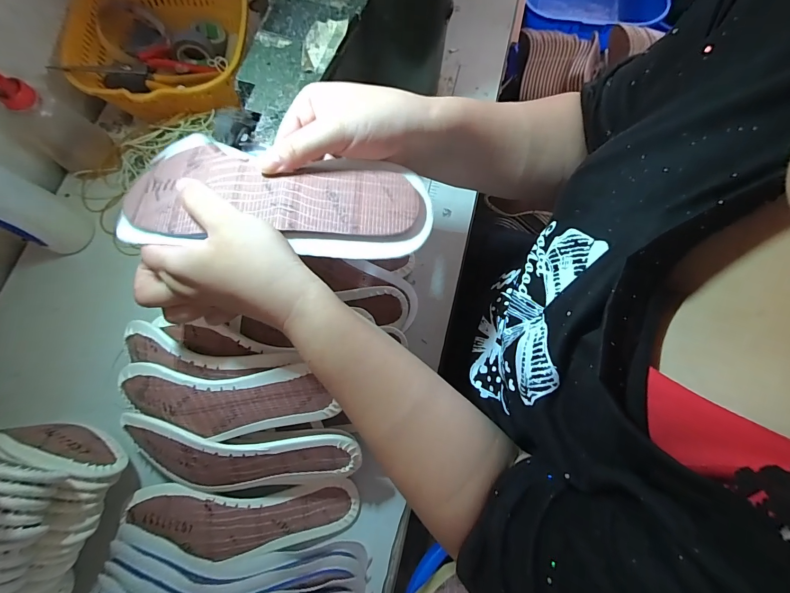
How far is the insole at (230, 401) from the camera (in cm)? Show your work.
Endpoints: (129, 403), (337, 404)
True size ≈ 18.1 cm
Size in the image = √((337 − 129)² + (404 − 403)²) = 208 px
Focal length ≈ 360 px
Depth = focal length × true size / size in the image = 360 × 18.1 / 208 = 31.3 cm
